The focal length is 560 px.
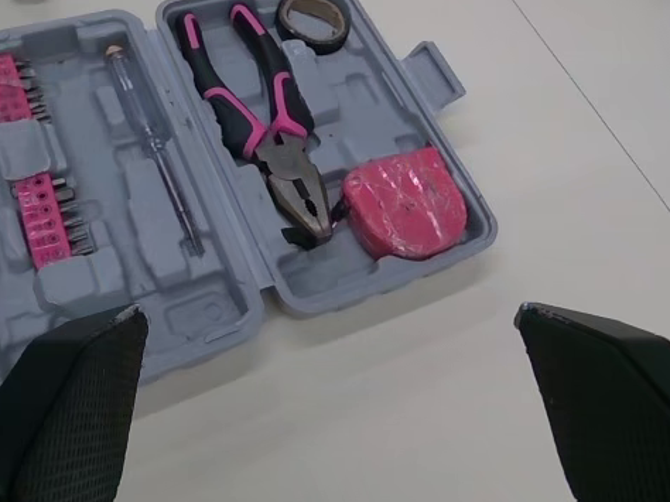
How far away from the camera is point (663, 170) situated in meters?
0.368

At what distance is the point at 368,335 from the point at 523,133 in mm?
171

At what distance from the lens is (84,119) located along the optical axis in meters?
0.277

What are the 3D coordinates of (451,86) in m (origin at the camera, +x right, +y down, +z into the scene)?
(0.064, -0.090, 0.311)

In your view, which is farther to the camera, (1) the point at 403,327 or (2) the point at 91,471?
(1) the point at 403,327

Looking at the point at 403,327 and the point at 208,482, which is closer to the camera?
the point at 208,482

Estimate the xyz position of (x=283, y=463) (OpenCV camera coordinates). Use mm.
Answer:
(-23, 92, 236)

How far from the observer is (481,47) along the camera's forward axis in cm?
37.4

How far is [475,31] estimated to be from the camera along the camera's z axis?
38.0 cm

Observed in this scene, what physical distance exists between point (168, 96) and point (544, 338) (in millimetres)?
238

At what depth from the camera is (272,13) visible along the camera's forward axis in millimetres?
329

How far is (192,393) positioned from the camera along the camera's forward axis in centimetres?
23.9

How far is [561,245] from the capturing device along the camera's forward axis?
321 millimetres

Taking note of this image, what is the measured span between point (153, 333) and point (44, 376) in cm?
18.0

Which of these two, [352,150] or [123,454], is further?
[352,150]

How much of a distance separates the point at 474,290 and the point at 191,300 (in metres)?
0.145

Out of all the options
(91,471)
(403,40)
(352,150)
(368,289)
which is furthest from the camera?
(403,40)

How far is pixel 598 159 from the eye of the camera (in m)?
0.358

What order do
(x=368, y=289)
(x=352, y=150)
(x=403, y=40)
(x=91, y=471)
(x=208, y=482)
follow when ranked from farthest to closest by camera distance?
1. (x=403, y=40)
2. (x=352, y=150)
3. (x=368, y=289)
4. (x=208, y=482)
5. (x=91, y=471)

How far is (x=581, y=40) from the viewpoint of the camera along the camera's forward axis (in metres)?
0.403

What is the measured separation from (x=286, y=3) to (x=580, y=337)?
299 millimetres

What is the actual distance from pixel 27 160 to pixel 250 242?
11.2 centimetres

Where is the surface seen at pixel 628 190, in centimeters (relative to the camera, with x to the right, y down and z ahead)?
(18.0, -3.7, 35.3)
